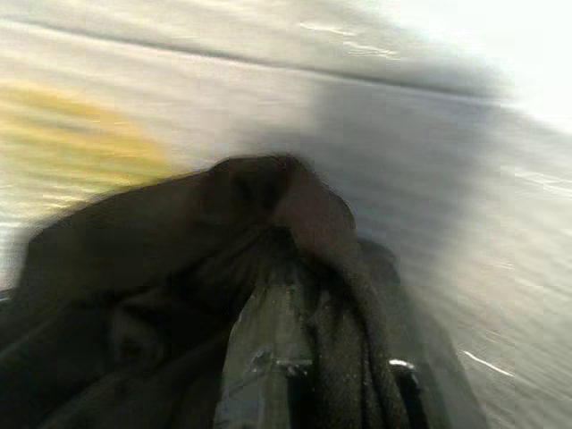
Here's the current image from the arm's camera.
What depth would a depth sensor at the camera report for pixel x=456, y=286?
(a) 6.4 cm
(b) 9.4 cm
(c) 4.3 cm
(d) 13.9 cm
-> (d)
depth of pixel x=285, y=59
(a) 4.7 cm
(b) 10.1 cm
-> (b)
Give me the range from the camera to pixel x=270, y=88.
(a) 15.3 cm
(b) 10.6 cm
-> (b)
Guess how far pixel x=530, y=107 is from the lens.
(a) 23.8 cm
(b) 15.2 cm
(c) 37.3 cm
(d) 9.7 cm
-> (d)
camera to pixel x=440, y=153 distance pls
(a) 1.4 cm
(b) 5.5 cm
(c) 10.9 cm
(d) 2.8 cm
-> (c)
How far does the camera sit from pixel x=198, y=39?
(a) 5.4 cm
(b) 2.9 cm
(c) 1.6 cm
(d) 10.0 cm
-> (d)
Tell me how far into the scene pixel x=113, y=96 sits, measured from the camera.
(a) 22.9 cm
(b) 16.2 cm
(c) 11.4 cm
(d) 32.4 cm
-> (c)
